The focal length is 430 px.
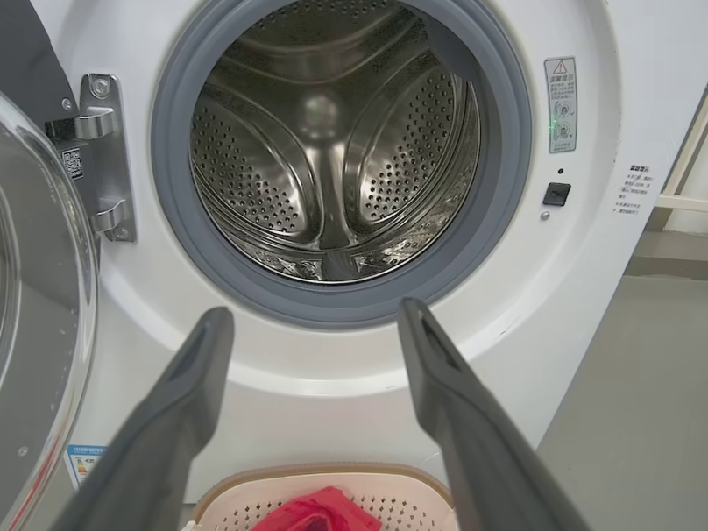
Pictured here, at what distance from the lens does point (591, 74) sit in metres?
0.340

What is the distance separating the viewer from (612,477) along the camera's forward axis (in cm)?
67.3

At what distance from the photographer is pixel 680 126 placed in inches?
14.15

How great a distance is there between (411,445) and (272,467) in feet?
0.523

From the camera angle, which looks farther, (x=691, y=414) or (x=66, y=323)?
(x=691, y=414)

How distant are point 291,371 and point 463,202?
245 mm

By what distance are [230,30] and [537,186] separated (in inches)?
11.18

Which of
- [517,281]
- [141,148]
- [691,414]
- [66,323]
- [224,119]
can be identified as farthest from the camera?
[691,414]

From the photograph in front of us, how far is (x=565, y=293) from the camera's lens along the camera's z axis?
0.430m

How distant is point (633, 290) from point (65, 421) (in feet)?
4.470

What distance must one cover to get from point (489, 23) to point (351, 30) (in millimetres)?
275

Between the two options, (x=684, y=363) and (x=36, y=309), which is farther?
(x=684, y=363)

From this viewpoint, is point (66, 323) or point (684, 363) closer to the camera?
point (66, 323)

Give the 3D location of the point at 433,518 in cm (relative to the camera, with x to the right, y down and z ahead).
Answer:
(8.2, 26.5, 47.2)

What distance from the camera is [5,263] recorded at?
0.695 ft

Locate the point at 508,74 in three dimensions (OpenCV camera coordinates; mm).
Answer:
(120, -148, 330)

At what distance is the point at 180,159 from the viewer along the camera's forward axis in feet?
1.062

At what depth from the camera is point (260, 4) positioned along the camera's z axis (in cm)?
27.7

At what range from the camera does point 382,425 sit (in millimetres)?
490

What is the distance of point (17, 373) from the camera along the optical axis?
0.229 meters

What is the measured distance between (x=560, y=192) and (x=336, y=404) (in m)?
0.302

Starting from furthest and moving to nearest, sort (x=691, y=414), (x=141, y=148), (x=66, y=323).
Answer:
(x=691, y=414)
(x=141, y=148)
(x=66, y=323)

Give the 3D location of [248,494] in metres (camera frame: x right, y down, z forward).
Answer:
(-0.109, 0.235, 0.450)
